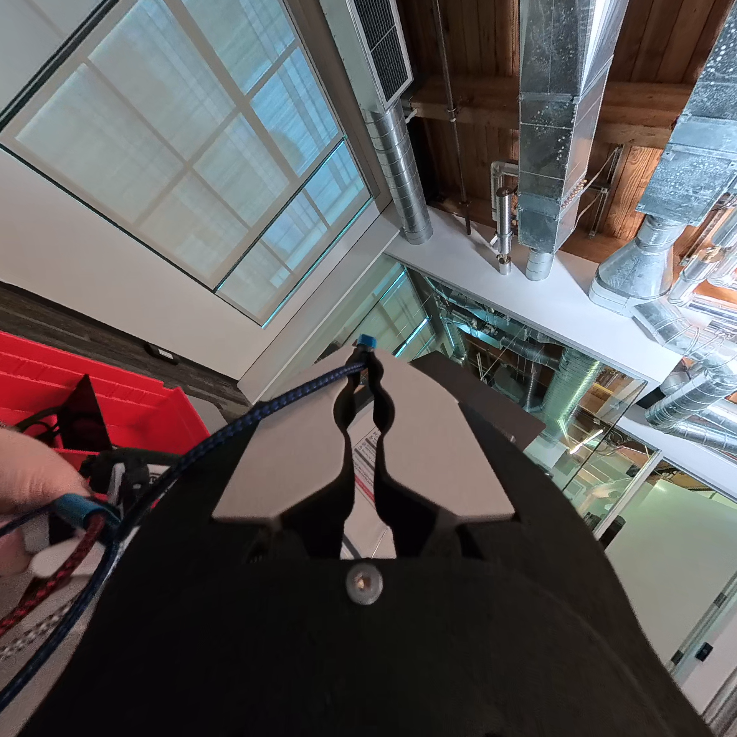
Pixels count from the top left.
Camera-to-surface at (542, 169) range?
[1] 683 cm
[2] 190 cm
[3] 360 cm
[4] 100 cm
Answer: 2
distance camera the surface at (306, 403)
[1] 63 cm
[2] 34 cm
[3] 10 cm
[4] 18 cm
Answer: 3
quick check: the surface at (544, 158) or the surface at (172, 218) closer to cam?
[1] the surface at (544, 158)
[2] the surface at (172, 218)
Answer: 1
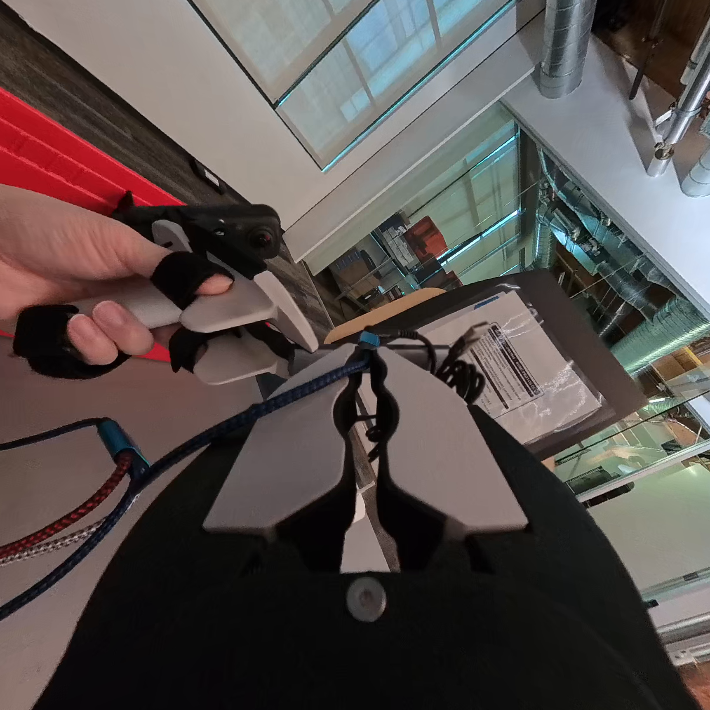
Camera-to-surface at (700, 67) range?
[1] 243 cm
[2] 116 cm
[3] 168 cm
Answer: 3
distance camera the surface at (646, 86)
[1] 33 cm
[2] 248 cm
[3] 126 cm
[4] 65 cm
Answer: 2
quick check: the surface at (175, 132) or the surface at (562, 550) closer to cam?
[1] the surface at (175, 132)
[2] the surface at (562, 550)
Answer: 2
